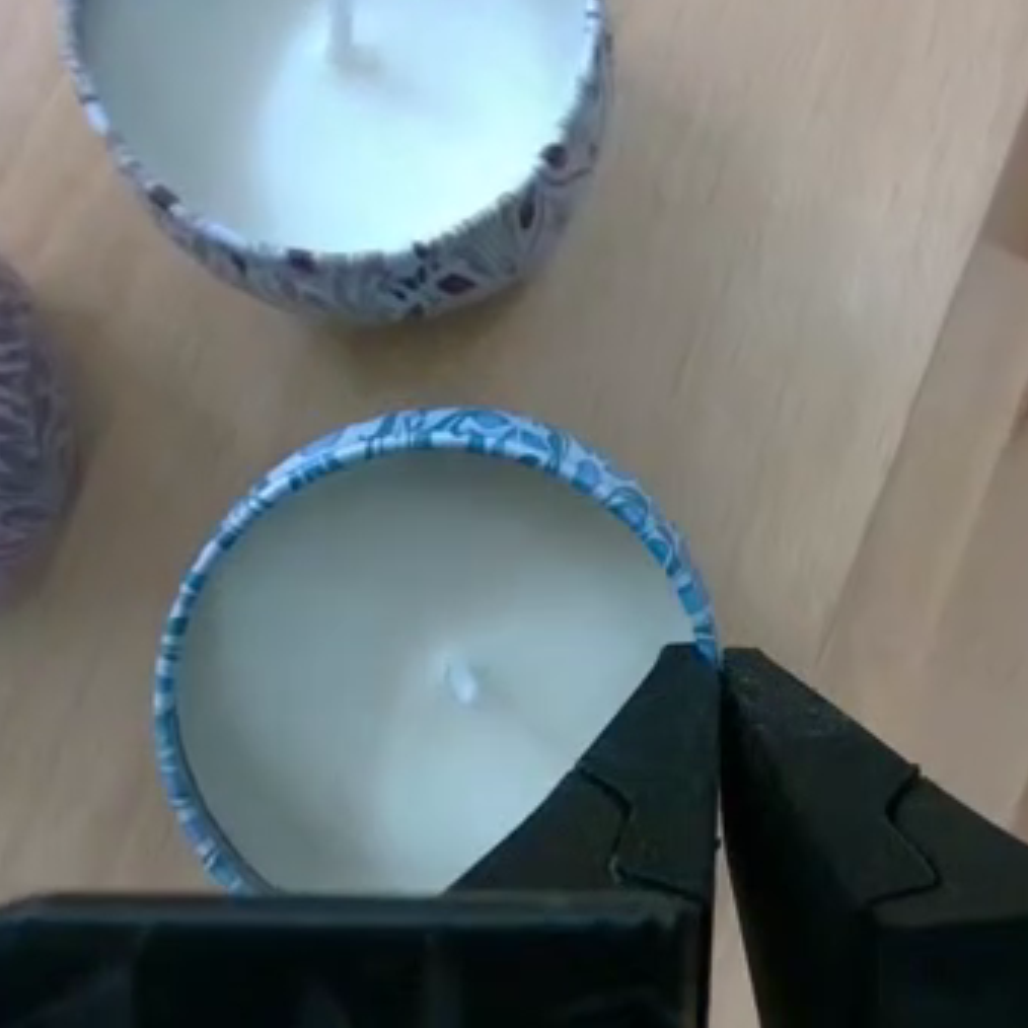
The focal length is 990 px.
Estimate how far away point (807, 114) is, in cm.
14.7
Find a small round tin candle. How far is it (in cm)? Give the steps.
Pixel: (351, 126)
Edge pixels: (114, 153), (597, 153)
Size in pixels = 597 - 114 = 483 px
True size ≈ 5.4 cm
Depth = focal length · true size / size in pixels = 990 · 5.4 / 483 = 11.1 cm
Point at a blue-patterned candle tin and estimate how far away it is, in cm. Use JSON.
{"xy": [500, 436], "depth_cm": 10.7}
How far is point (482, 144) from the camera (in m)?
0.113
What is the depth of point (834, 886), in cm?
6.3
